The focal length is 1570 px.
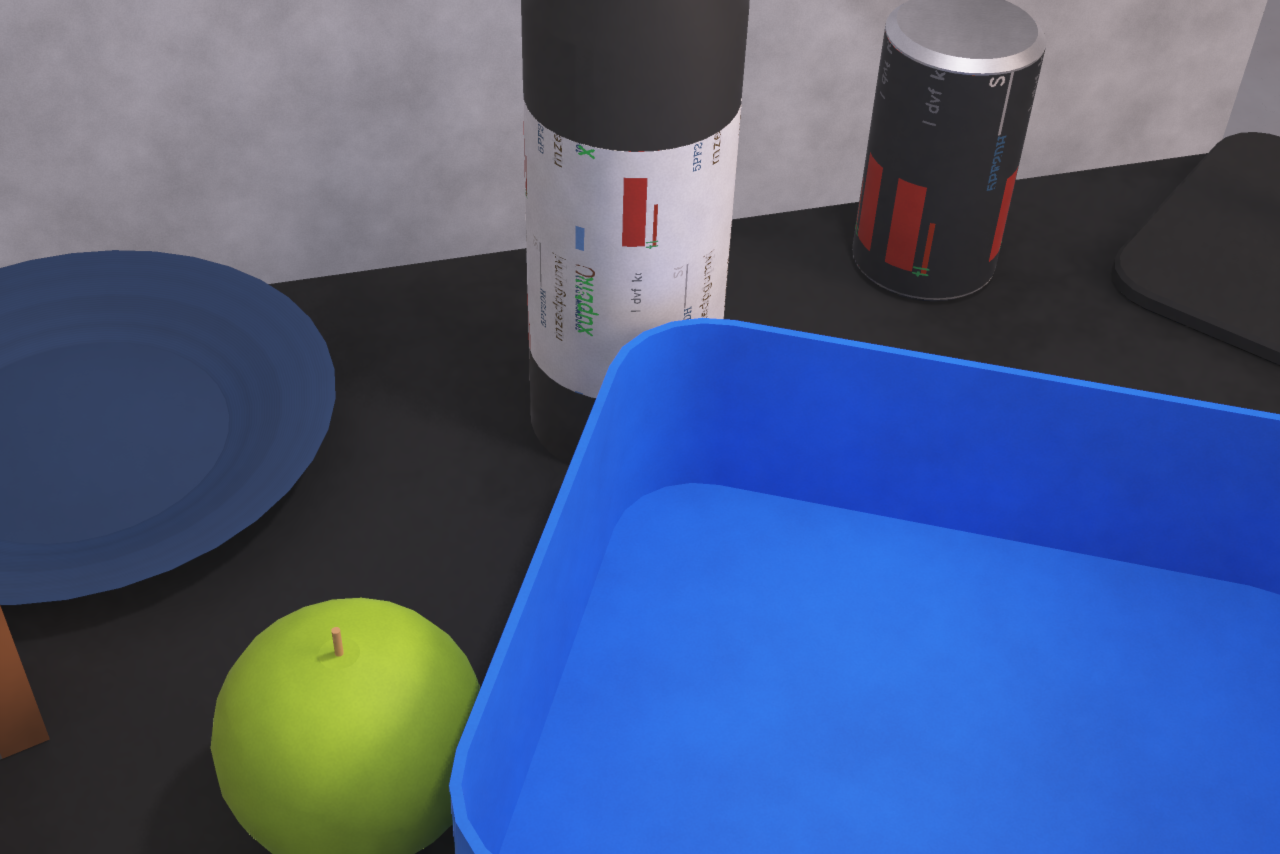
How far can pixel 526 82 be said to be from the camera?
1.738ft

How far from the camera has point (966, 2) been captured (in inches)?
26.03

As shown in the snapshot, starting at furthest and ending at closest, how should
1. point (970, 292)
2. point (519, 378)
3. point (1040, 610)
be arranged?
point (970, 292) → point (519, 378) → point (1040, 610)

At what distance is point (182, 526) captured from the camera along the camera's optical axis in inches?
22.72

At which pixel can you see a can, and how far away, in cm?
[945, 144], 64.9 cm

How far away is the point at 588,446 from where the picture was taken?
51.3cm

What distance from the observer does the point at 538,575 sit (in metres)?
0.471

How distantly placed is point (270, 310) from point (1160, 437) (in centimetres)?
35.9

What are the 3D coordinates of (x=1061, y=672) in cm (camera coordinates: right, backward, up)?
(14.7, -54.9, -8.6)

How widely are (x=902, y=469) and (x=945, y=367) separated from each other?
2.05 inches

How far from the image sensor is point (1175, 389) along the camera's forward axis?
668mm

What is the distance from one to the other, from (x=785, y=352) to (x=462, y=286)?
0.653 ft

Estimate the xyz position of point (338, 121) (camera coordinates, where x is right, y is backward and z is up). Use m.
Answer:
(-0.174, -0.909, 0.177)

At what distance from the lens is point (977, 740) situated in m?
0.527

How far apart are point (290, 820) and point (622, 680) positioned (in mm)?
137

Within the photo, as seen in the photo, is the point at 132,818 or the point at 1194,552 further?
the point at 1194,552

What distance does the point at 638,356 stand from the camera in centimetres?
55.4

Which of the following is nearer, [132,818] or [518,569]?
[132,818]
